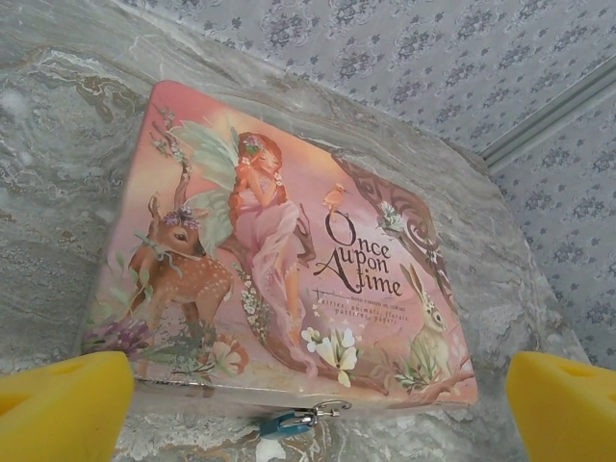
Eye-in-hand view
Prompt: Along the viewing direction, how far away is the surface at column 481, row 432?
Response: Maybe 36.4 centimeters.

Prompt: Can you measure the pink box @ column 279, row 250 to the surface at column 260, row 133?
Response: approx 8.9 centimeters

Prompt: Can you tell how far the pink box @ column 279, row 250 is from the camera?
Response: Somewhere near 21.5 centimeters.

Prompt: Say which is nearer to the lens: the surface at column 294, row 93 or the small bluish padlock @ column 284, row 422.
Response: It looks like the small bluish padlock @ column 284, row 422 is nearer.

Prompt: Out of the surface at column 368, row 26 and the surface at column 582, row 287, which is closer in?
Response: It's the surface at column 368, row 26.

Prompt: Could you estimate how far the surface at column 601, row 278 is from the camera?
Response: That's 64.6 centimeters.

